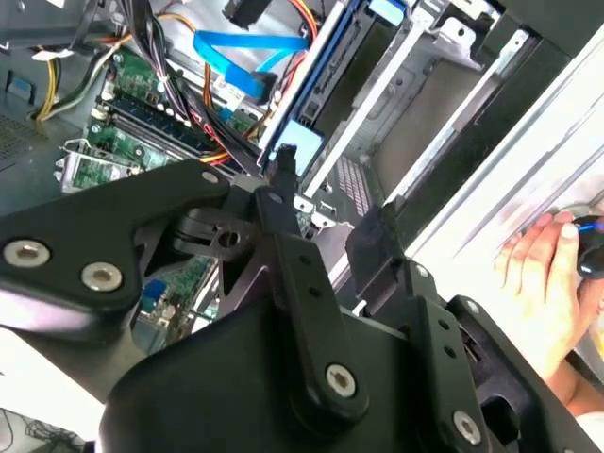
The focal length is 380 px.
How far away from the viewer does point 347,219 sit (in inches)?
9.48

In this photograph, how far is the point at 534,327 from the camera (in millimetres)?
403

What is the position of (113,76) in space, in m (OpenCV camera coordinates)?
(-0.165, -0.131, 0.328)

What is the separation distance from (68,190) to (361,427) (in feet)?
1.272

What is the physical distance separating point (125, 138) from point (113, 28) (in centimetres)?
9.9

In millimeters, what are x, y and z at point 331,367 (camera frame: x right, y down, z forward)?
(5, 25, 65)

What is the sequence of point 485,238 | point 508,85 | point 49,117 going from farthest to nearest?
point 485,238, point 49,117, point 508,85

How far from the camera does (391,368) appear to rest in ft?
0.263

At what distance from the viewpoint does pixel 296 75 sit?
20.4 cm

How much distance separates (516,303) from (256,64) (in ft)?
1.205

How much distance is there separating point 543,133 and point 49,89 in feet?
1.469

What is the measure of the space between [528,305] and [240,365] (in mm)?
422

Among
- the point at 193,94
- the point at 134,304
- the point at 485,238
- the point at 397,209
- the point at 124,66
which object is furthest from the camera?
the point at 485,238

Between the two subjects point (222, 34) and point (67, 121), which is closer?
point (222, 34)

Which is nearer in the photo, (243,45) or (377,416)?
(377,416)

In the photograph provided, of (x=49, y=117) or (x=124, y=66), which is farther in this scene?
(x=49, y=117)

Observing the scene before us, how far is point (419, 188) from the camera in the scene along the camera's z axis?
0.665ft

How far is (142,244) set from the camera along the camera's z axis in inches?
3.29

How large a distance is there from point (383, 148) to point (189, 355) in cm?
31.5

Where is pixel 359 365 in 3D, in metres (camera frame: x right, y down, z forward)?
(0.011, 0.026, 0.069)

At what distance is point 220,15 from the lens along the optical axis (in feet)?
1.043

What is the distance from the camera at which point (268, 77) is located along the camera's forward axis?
0.548ft

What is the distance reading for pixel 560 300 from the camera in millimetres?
367
